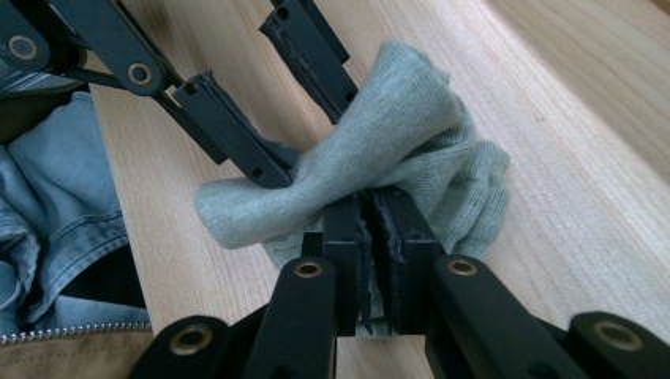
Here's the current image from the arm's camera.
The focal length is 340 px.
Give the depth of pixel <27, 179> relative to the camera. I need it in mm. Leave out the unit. 240
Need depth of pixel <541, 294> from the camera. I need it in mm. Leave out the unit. 104
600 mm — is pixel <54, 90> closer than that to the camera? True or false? true
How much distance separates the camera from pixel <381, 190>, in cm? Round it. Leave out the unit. 8
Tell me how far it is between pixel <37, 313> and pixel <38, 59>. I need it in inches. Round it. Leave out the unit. 7
